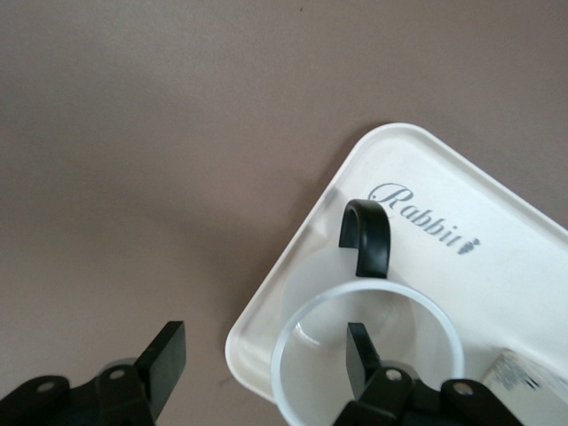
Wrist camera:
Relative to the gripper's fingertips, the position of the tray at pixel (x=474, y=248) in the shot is higher.
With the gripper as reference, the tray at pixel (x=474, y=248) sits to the right.
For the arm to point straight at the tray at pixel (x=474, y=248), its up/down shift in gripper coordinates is 32 millimetres up.
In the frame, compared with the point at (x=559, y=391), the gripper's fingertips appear higher.
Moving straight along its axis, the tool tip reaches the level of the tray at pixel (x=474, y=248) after 86 millimetres.
